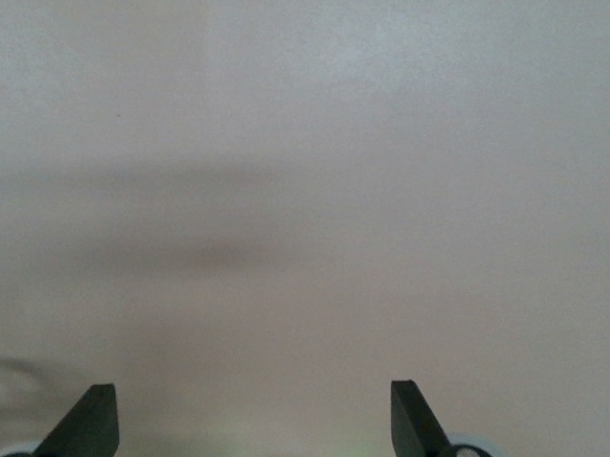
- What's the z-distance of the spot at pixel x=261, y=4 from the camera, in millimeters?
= 523
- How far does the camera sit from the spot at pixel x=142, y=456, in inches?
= 26.9
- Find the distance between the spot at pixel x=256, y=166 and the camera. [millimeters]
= 572
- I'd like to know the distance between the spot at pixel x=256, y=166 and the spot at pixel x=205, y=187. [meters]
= 0.070
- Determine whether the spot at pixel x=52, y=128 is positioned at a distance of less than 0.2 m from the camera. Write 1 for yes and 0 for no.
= 0
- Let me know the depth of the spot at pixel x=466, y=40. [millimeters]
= 538
